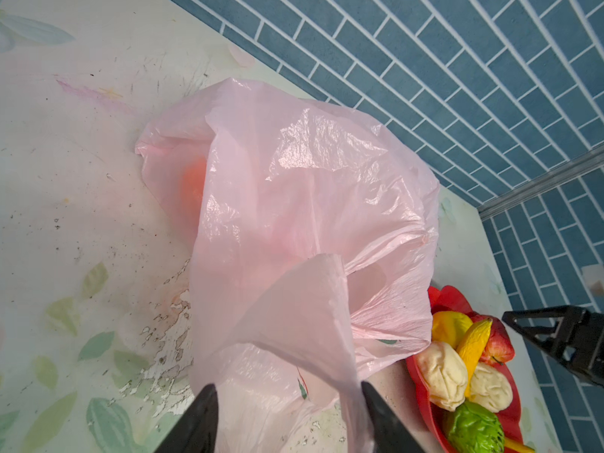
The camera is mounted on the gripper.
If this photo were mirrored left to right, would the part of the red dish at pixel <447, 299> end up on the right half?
no
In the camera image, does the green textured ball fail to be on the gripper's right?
no
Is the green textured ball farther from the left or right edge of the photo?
left
